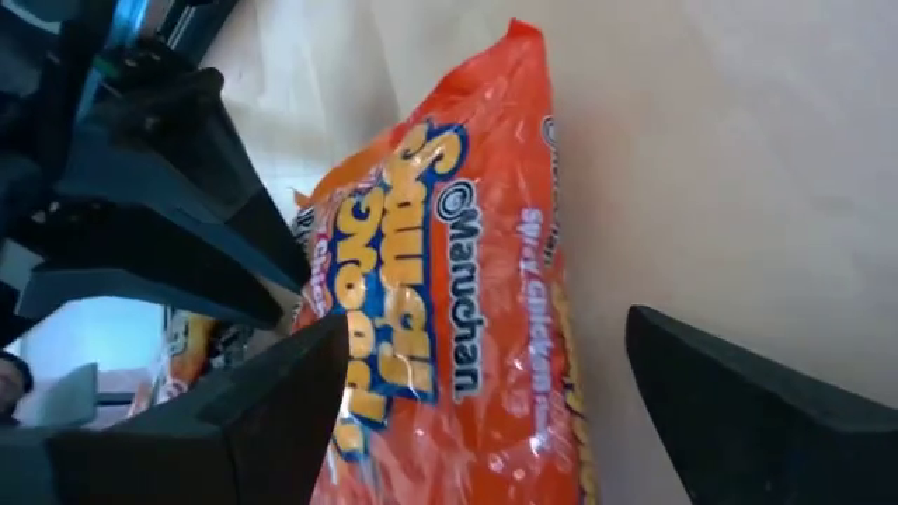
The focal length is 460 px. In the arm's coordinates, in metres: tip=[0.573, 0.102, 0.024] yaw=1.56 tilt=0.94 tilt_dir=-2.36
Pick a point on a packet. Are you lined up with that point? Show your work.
Packet: at (449, 309)
Going straight down, the gripper lands at: (494, 331)
Gap right in the picture: about -0.002 m
Gap up in the picture: about 0.004 m
Picture right, in the arm's axes = (cos(yaw), sin(yaw)) = (cos(1.56), sin(1.56)) = (0.011, 1.000)
Picture up, in the arm's axes = (-sin(yaw), cos(yaw)) = (-1.000, 0.011)
Move = gap right * picture right + gap up * picture up = -0.002 * (0.011, 1.000) + 0.004 * (-1.000, 0.011) = (-0.004, -0.002) m
Target = tip + move = (0.573, 0.102) + (-0.004, -0.002) = (0.569, 0.100) m
Distance to move = sqrt((-0.004)^2 + (-0.002)^2) = 0.004 m
Lined up (within 0.02 m)? 0.004 < 0.02, so yes
